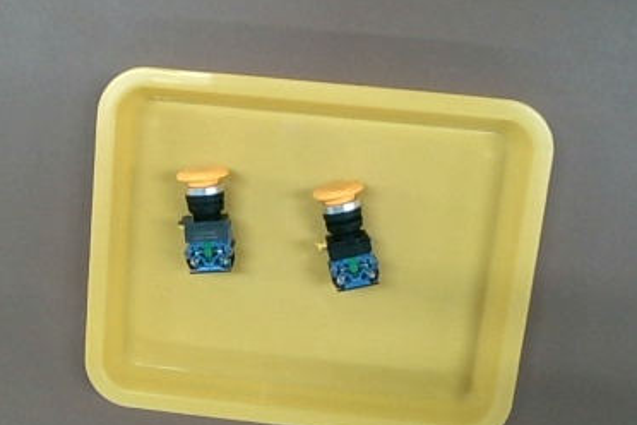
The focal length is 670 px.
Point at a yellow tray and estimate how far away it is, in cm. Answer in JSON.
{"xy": [295, 371], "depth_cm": 54.1}
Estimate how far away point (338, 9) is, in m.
0.493
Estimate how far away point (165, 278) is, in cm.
53.6
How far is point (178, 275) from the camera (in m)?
0.535
